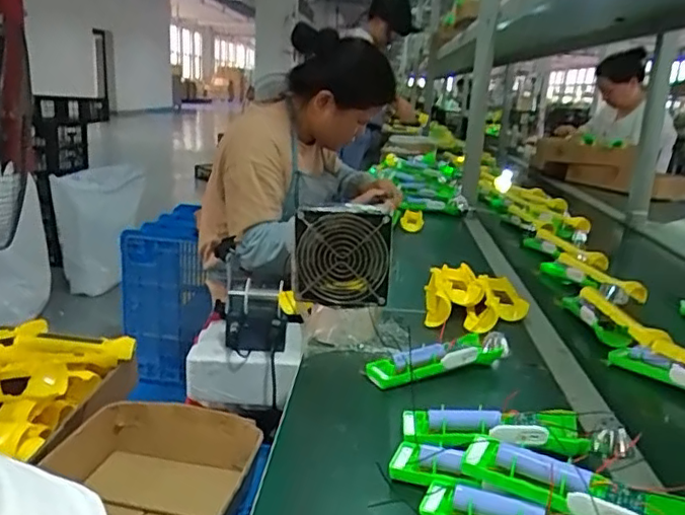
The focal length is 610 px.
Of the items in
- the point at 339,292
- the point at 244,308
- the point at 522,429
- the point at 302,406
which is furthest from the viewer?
the point at 244,308

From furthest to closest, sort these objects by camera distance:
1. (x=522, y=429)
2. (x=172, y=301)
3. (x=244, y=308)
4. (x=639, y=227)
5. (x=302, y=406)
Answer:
(x=172, y=301)
(x=639, y=227)
(x=244, y=308)
(x=302, y=406)
(x=522, y=429)

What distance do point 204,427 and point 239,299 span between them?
333 mm

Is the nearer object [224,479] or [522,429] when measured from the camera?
[522,429]

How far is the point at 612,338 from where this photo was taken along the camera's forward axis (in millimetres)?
833

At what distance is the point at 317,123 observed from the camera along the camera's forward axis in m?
1.353

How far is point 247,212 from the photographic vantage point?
4.124 feet

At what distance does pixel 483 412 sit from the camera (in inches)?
22.23

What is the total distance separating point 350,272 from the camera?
76.6 cm

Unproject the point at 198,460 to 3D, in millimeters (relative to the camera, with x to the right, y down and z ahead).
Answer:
(-193, 272, 822)

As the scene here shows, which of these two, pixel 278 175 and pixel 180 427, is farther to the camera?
pixel 278 175

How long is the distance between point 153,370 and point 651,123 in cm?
166.0

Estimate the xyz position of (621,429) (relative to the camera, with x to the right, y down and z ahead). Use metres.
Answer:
(0.261, 0.161, 0.575)

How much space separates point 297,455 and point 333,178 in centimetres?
99.4

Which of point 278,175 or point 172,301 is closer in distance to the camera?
point 278,175

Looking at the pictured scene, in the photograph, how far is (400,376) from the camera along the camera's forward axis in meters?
0.670

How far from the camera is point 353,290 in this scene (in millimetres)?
776

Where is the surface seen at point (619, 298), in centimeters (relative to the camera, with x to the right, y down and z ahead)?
(44.1, 6.5, 97.8)

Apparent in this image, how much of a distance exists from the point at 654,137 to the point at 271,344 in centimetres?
103.1

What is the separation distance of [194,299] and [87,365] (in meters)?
1.183

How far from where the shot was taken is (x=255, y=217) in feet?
4.113

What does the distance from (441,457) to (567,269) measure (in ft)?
2.236

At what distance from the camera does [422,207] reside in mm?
1601
